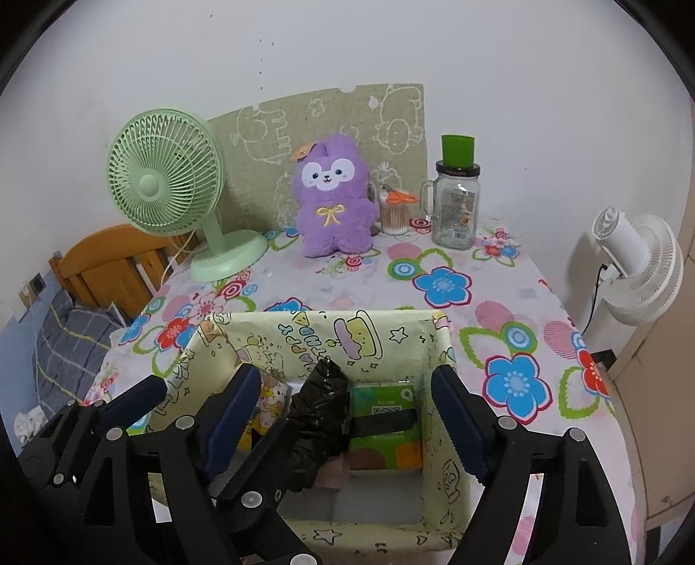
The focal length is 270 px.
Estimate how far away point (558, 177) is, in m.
0.413
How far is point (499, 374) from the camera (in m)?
0.230
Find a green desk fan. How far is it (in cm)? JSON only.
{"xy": [165, 161], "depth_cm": 26.7}
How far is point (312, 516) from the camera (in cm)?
15.3
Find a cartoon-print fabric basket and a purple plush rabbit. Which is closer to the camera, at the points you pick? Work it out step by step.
Cartoon-print fabric basket: pixel (377, 346), depth ~ 19.7 cm
Purple plush rabbit: pixel (336, 214), depth ~ 40.6 cm
Compare the depths: 19.7 < 40.6
Closer: cartoon-print fabric basket
